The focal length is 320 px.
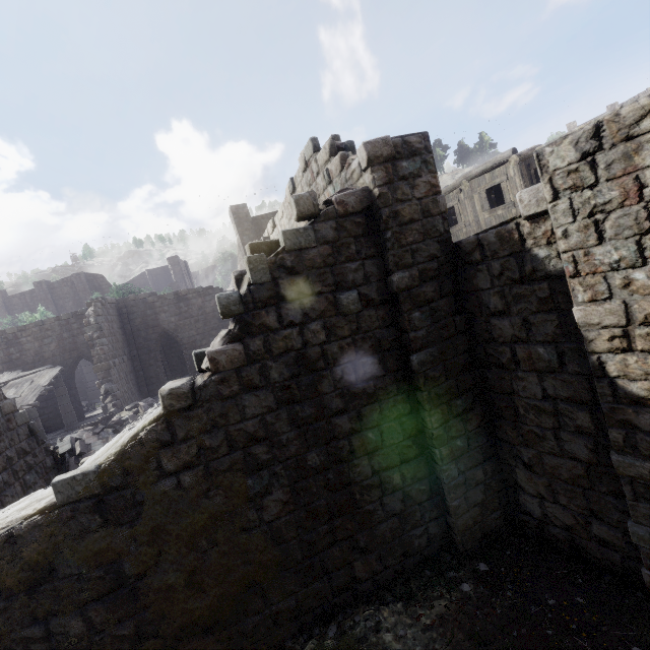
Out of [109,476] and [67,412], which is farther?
[67,412]

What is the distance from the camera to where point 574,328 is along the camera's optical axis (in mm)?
4582

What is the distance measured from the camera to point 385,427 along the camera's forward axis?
19.0 ft

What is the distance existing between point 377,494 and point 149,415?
401 cm

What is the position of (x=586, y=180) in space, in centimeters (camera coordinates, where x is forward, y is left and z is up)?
(373, -300, 166)

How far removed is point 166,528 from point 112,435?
8770 millimetres

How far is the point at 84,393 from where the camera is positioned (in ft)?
95.6

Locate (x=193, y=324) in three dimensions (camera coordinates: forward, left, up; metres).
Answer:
(23.12, 9.36, 0.04)

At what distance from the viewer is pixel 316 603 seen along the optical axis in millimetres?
5348

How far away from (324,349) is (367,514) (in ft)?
9.83

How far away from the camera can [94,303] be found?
18.0m

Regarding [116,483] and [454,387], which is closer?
[116,483]

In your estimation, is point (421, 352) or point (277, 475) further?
point (421, 352)

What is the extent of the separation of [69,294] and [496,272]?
4840cm

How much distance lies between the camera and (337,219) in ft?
18.2

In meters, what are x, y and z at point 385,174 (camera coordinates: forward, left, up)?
(5.47, -1.02, 2.54)

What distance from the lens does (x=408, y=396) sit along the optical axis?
5.93m

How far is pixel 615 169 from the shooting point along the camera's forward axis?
3506 mm

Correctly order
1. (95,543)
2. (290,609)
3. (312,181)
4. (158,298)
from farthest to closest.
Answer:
1. (158,298)
2. (312,181)
3. (290,609)
4. (95,543)

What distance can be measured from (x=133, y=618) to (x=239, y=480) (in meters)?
2.21

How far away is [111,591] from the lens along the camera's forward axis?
14.6ft

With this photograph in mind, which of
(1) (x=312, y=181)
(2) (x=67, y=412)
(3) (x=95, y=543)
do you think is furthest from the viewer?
(2) (x=67, y=412)

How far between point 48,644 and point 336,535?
13.3ft
